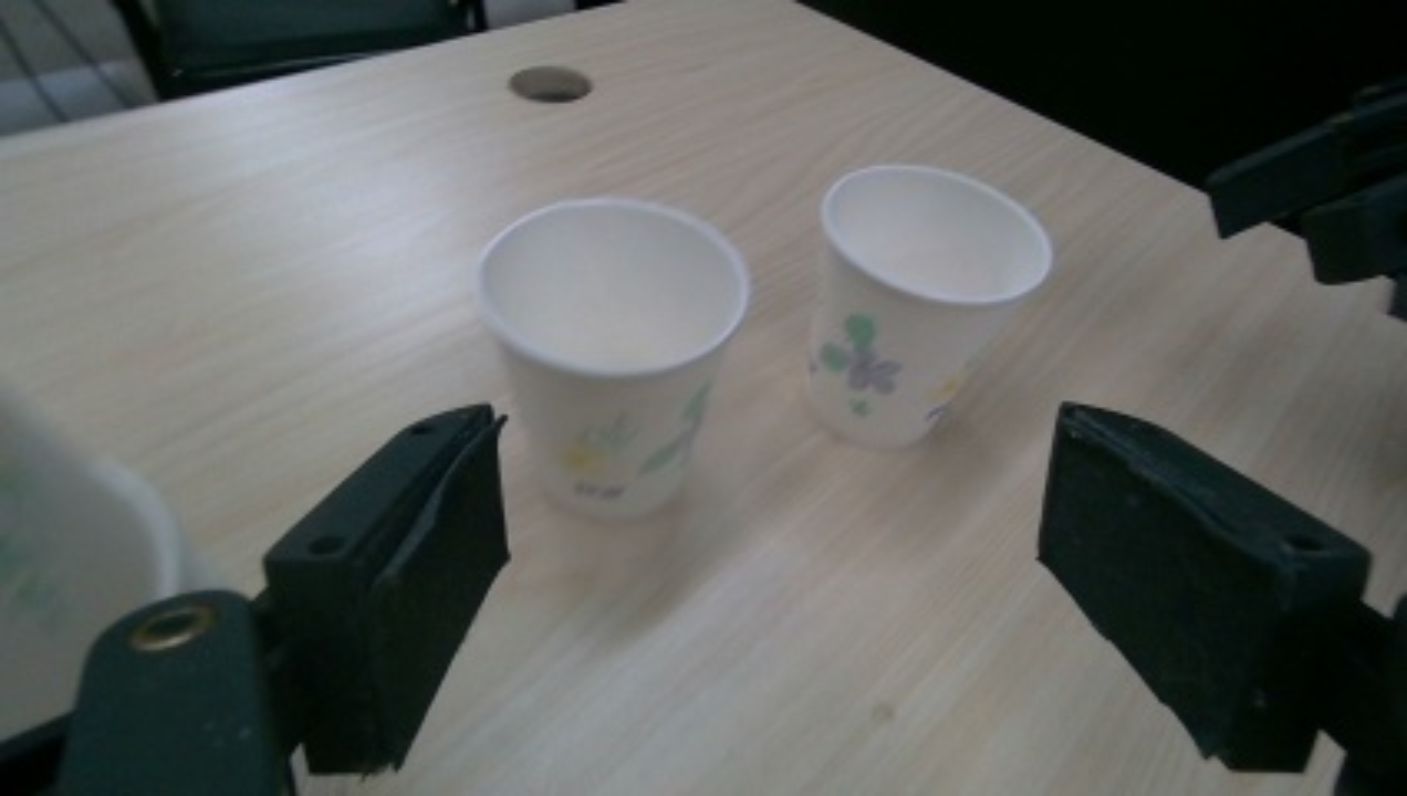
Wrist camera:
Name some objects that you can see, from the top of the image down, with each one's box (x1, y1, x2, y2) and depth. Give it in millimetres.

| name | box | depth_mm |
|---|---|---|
| white paper cup | [810, 166, 1052, 448] | 260 |
| white paper cup | [475, 199, 750, 517] | 236 |

